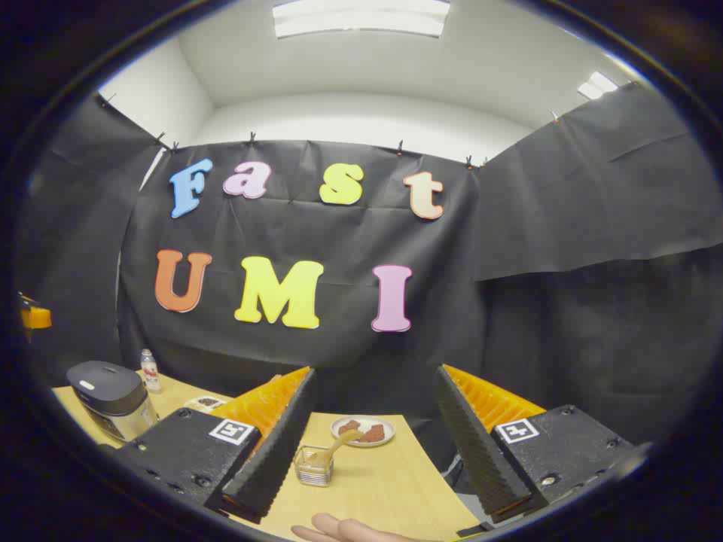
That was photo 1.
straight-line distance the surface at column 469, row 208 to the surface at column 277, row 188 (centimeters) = 99.3
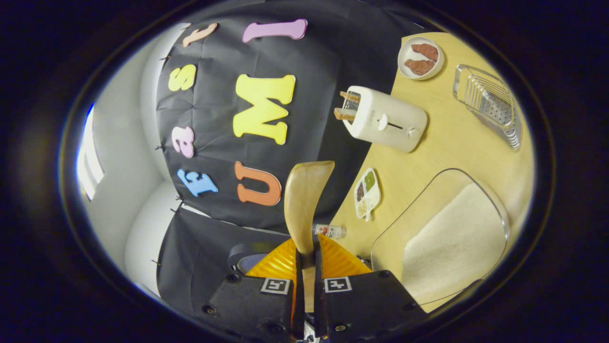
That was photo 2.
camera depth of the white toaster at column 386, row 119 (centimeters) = 27.2
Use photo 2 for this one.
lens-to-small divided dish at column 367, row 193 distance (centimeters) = 52.5
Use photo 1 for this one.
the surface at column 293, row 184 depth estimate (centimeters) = 110.1
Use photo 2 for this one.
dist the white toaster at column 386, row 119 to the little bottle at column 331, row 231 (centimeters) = 52.8
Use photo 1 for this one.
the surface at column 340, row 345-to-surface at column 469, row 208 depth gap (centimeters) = 21.0
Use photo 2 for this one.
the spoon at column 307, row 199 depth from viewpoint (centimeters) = 9.6
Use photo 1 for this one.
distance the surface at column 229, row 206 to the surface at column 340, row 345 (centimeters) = 89.6
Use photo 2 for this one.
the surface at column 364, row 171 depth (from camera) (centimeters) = 62.3
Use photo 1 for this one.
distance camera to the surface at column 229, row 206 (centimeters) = 101.5
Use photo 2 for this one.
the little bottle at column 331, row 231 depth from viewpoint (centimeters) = 60.6
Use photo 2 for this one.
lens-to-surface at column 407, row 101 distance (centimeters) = 34.9
